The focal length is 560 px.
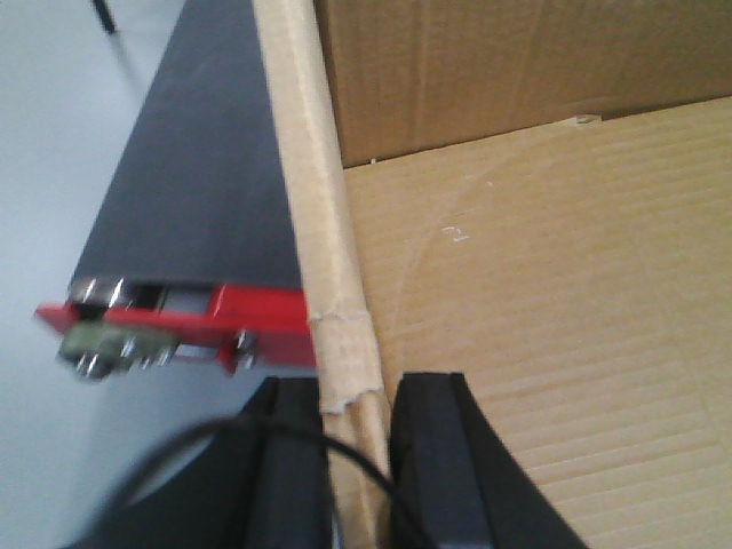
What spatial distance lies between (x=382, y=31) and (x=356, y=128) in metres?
0.07

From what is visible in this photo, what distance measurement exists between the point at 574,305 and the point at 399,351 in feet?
0.31

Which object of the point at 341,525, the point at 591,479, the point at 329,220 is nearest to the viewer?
the point at 341,525

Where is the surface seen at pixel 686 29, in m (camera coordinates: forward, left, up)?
(0.283, -0.166, 0.111)

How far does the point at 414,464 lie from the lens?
8.2cm

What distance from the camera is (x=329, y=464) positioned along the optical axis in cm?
8.8

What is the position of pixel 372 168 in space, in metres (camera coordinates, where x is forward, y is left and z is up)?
(0.334, -0.011, 0.049)

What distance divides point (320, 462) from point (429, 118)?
0.835 ft

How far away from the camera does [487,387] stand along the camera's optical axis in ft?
0.90

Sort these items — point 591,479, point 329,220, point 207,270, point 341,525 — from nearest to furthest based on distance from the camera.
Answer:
point 341,525
point 329,220
point 591,479
point 207,270

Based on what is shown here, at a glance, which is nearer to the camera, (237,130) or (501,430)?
(501,430)

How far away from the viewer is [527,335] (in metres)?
0.29

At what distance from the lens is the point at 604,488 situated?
0.833ft

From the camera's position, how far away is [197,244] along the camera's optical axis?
563 mm

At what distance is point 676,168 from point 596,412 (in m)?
0.15

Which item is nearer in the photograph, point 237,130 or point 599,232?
point 599,232

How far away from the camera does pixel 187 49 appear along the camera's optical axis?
72.7 centimetres

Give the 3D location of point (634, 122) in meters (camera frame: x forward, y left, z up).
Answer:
(0.343, -0.169, 0.077)

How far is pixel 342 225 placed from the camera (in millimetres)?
115

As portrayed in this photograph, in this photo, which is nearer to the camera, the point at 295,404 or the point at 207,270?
the point at 295,404

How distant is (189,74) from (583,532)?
652 millimetres

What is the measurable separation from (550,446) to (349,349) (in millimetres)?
197

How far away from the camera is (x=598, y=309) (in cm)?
29.1
